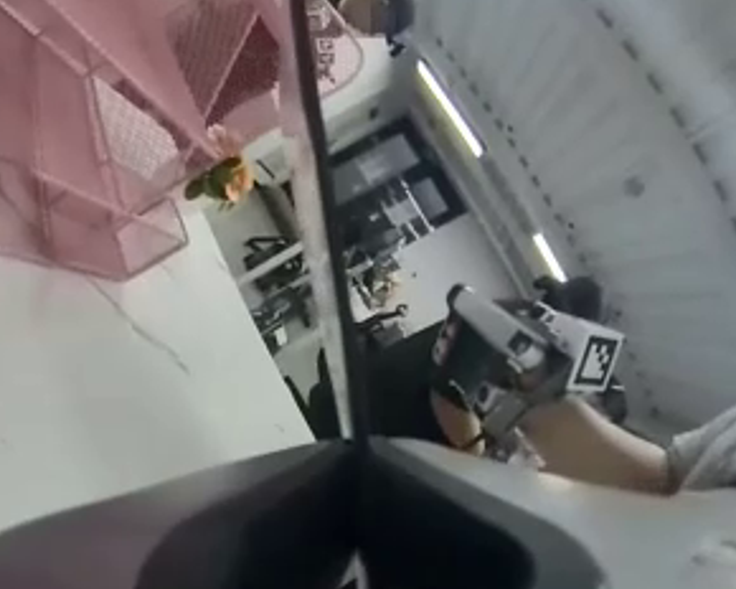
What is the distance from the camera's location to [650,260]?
268.3cm

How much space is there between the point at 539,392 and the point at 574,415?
0.246ft

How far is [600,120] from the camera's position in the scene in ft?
7.802

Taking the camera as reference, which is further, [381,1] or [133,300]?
[381,1]

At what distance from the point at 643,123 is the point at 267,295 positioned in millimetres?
3103

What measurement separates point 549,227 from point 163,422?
4.176m

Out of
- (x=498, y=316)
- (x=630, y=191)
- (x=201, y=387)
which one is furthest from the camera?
(x=630, y=191)

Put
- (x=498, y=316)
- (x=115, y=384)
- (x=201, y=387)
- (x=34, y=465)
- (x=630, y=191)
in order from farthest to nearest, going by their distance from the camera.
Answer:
(x=630, y=191) > (x=201, y=387) > (x=498, y=316) > (x=115, y=384) > (x=34, y=465)

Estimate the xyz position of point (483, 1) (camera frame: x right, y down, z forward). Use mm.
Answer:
(1015, -2442, 2639)

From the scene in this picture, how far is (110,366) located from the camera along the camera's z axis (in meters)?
0.281

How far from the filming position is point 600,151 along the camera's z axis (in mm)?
2567

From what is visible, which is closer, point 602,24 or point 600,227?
point 602,24

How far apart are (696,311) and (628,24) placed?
2.069 metres

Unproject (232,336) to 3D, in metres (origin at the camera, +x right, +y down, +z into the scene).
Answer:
(-0.194, 0.062, 0.530)

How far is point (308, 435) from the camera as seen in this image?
23.84 inches

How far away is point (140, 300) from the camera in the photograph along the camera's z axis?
1.189ft

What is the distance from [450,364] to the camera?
377mm

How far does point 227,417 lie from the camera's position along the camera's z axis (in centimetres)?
41.8

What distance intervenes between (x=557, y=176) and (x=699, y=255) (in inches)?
60.74

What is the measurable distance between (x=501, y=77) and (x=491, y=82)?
22.3 cm

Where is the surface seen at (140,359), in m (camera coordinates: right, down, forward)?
(-0.211, 0.064, 0.324)

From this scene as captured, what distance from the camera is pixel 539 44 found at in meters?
2.423

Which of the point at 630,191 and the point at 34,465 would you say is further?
the point at 630,191
